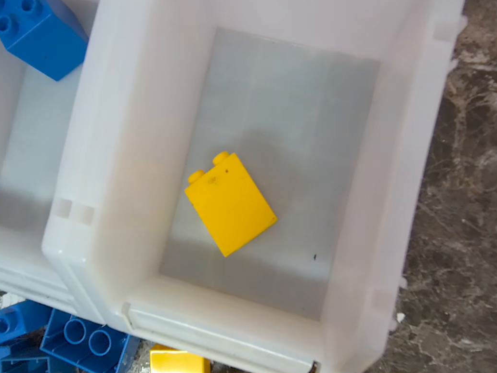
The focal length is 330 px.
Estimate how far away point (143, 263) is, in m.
0.171
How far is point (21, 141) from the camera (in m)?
0.211
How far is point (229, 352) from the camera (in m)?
0.157
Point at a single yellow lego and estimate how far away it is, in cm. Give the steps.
Position in the image: (229, 204)
Edge pixels: (208, 171), (252, 239)
Size in the image = sqrt((252 - 208)^2 + (239 - 171)^2) = 81 px
Actual size ≈ 3.9 cm
Depth = focal length * actual size / size in the image = 330 * 3.9 / 81 = 15.9 cm
